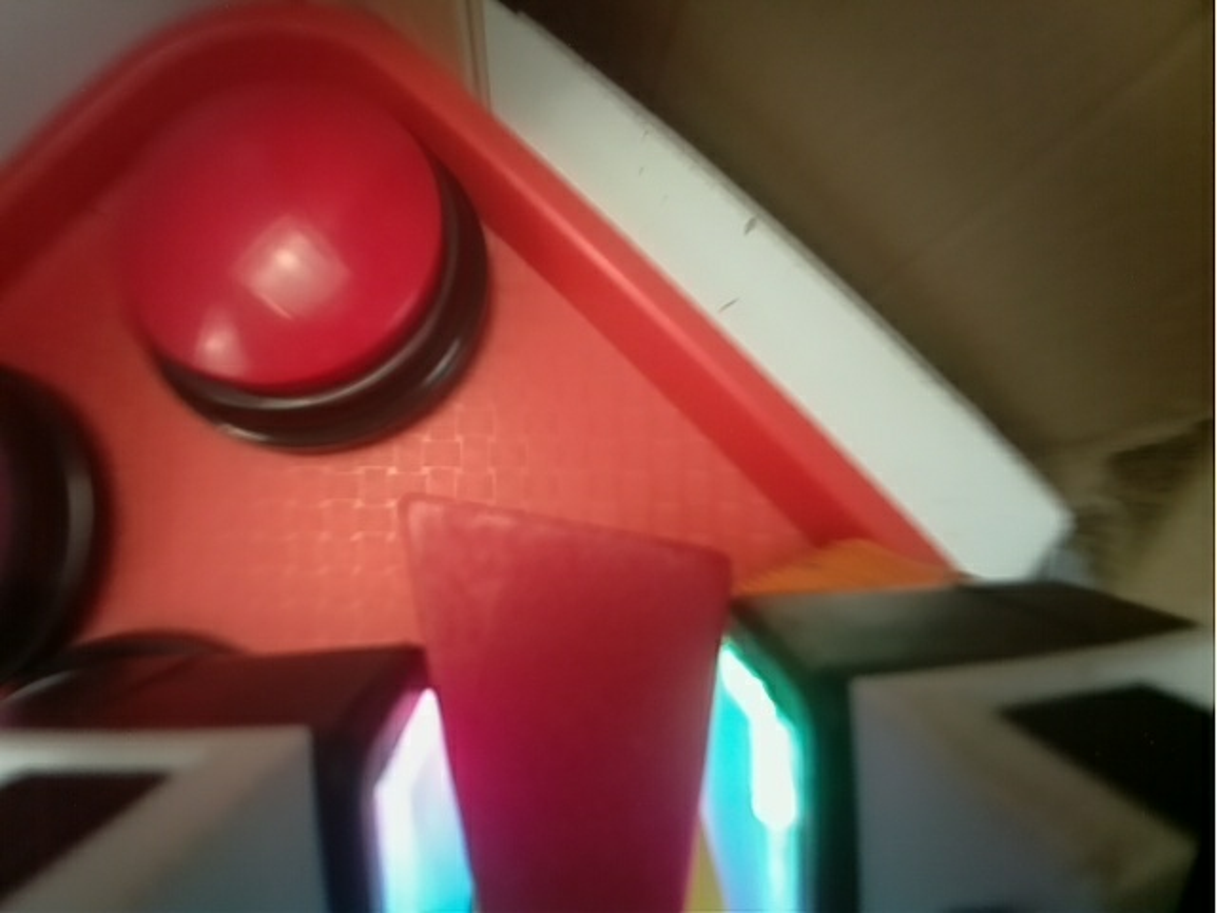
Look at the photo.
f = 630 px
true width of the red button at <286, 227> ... 7.0 cm.
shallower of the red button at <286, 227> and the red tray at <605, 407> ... The red button.
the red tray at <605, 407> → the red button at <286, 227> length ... 8.3 cm.
